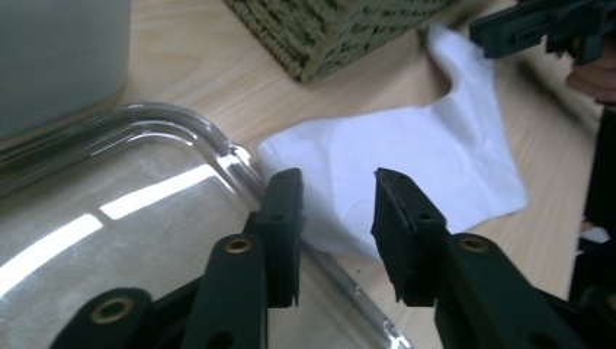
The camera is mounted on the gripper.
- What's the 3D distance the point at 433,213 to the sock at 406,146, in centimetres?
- I'd say 11.7 cm.
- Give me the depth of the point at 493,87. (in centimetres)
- It's roughly 26.9 cm from the lens.
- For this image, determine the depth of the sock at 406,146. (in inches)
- 7.4 in from the camera.
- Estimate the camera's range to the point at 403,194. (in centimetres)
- It's 8.8 cm away.
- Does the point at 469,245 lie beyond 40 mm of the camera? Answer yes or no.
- yes
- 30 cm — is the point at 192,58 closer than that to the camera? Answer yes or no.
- yes
